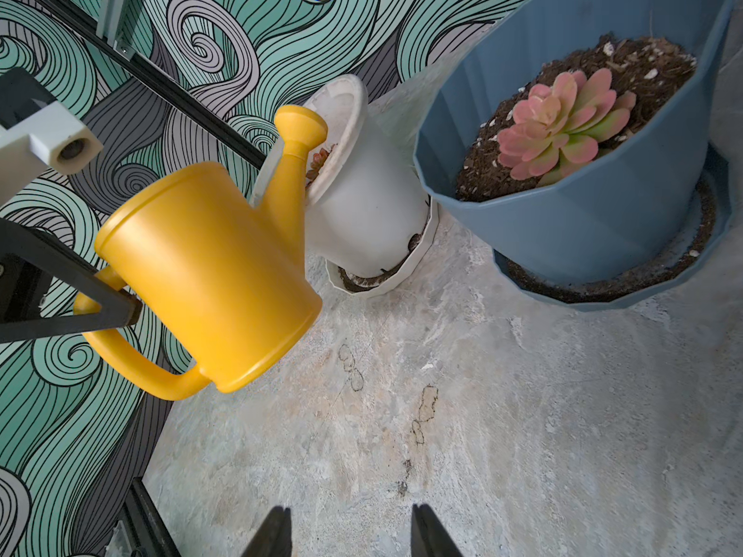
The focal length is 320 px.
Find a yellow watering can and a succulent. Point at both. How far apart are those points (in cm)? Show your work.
Yellow watering can: pixel (209, 256), depth ~ 19.0 cm
Succulent: pixel (571, 114), depth ~ 16.2 cm
Difference across the image ~ 20.7 cm
Depth difference = 19.0 - 16.2 = 2.8 cm
Straight-line distance = sqrt(difference across the image**2 + depth difference**2) = sqrt(20.7**2 + 2.8**2) = 20.9 cm
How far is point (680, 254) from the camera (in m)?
0.184
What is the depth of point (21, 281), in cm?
19.1
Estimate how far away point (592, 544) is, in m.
0.177
